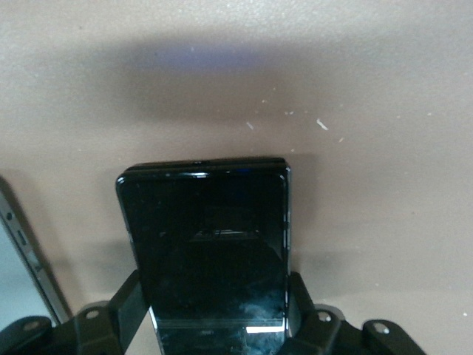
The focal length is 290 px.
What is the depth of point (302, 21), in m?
0.100
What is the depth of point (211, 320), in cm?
14.3
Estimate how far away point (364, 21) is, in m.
0.099
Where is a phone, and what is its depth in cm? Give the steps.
Position in the image: (208, 222)
Opposite edges: (135, 256), (288, 256)
Apparent size = 288 - 135 = 153 px
True size ≈ 6.9 cm
Depth = focal length × true size / apparent size = 290 × 6.9 / 153 = 13.1 cm
